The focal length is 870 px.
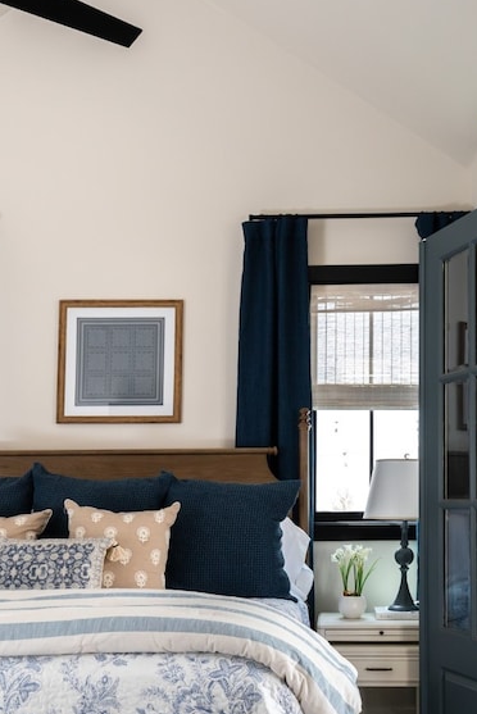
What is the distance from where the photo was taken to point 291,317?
13.8 feet

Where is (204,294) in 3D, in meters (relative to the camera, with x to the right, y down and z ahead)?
(-0.17, -0.30, 4.35)

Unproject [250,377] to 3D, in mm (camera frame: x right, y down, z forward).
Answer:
(58, 100, 4156)

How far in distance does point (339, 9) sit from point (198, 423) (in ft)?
6.32

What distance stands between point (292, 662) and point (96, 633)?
0.50 meters

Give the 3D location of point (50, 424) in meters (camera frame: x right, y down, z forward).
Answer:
(-0.92, 0.34, 4.29)

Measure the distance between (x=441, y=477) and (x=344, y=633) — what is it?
32.8 inches

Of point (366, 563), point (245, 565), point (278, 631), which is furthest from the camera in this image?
point (366, 563)

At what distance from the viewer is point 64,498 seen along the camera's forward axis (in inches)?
145

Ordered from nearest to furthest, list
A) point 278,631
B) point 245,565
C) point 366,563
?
1. point 278,631
2. point 245,565
3. point 366,563

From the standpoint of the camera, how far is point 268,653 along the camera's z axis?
2.11m

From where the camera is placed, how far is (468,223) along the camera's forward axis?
3436 millimetres

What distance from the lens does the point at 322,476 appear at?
428 centimetres

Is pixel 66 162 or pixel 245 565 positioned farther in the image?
pixel 66 162

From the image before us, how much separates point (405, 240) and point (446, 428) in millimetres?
1196

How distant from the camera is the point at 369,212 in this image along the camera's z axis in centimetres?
436

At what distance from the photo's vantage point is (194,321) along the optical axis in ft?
14.2

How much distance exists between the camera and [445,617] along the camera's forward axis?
338 centimetres

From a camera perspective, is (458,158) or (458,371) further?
(458,158)

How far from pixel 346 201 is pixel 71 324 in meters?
1.48

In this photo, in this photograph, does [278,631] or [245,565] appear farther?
[245,565]

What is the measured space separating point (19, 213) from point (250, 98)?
1286mm

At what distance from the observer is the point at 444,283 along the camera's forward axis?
361 centimetres
